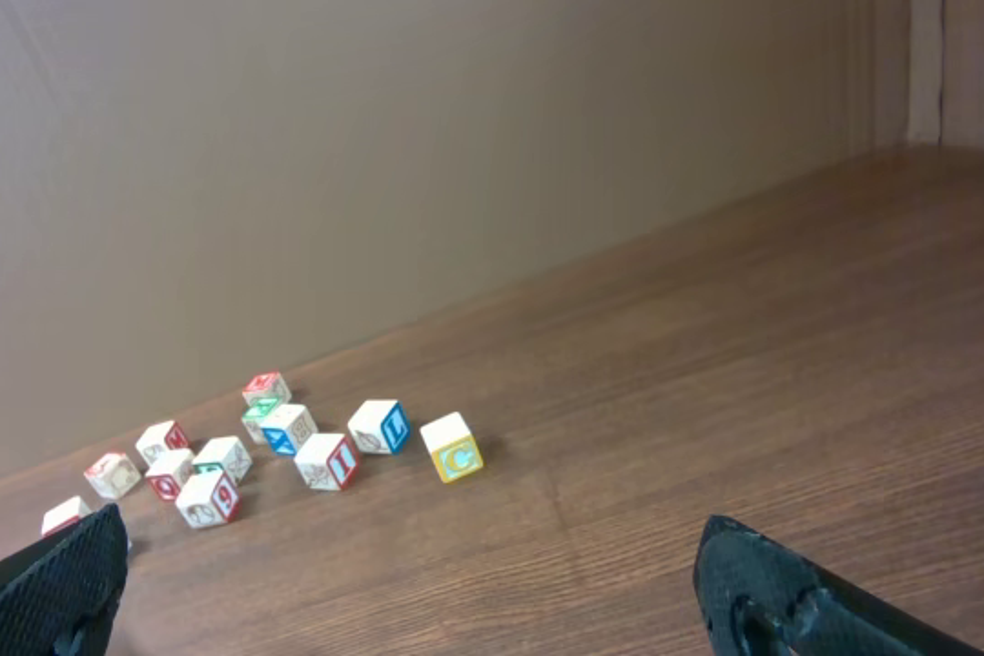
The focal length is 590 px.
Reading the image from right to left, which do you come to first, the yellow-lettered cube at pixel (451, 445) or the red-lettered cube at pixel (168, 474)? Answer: The yellow-lettered cube.
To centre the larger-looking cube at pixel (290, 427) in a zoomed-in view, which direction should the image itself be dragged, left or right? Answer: Right.
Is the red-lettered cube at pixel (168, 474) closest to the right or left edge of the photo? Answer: Left.
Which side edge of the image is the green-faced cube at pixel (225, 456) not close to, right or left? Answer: Right.
